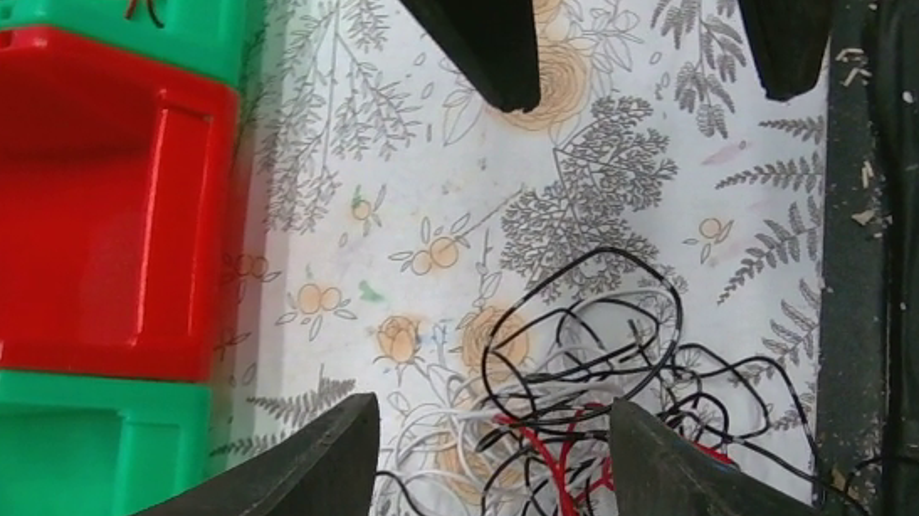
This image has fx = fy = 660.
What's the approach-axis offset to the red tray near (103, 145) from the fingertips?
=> 0.176 meters.
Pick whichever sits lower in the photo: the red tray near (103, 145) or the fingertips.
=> The fingertips.
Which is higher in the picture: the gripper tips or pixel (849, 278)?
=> Pixel (849, 278).
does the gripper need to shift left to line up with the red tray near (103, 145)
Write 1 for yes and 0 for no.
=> 1
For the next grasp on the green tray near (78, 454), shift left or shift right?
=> Left.
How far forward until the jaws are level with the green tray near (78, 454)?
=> 0.062 meters.
